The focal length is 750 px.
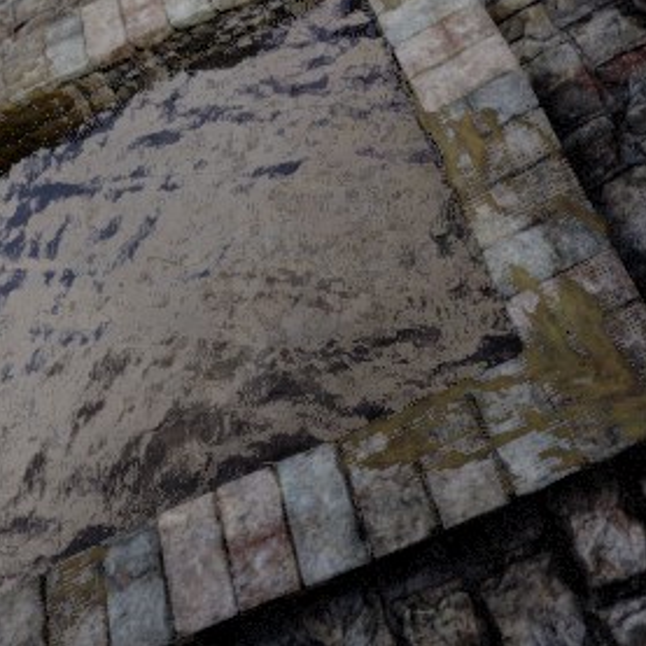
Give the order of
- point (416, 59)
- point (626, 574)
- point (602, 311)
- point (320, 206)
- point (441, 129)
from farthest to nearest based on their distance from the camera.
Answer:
1. point (320, 206)
2. point (416, 59)
3. point (441, 129)
4. point (602, 311)
5. point (626, 574)

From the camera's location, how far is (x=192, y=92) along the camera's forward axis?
11413 mm

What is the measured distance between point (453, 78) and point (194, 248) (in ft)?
13.2

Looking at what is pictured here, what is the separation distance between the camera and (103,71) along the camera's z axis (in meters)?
11.9

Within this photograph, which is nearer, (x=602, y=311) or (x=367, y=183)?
(x=602, y=311)

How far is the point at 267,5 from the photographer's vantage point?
11.4m

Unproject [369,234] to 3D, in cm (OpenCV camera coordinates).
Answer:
(61, -109, 903)

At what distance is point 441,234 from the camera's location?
8596mm

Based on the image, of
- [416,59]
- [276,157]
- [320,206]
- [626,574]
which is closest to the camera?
[626,574]

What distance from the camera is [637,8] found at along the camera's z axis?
8074mm

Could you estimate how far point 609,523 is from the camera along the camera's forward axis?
6.41 metres

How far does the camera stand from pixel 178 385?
943 centimetres

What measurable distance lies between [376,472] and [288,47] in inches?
263

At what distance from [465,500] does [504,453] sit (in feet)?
1.80

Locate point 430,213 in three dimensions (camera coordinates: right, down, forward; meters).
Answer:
(1.31, -1.33, 8.78)

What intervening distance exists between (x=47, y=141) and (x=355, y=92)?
16.8 feet

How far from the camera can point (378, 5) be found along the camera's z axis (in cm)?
960

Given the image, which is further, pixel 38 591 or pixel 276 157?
pixel 276 157

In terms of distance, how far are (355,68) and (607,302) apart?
17.2ft

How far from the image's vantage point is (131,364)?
9927mm

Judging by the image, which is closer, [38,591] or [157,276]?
[38,591]

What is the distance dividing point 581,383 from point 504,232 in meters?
1.88

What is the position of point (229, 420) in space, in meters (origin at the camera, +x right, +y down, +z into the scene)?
(-0.97, 1.08, 8.90)
